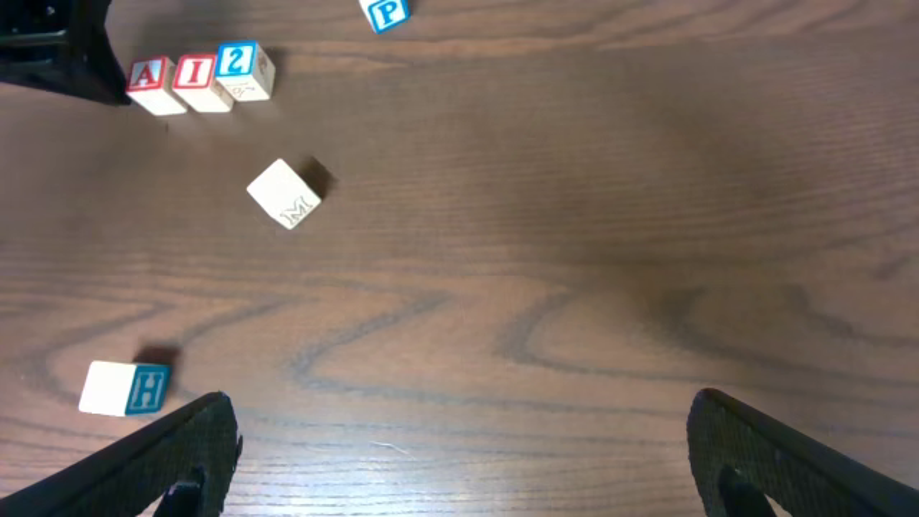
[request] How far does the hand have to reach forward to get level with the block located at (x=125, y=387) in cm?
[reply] about 14.9 cm
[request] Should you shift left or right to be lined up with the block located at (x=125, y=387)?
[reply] left
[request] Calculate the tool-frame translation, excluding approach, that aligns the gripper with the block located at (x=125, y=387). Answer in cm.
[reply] left: 20.2 cm; down: 11.8 cm
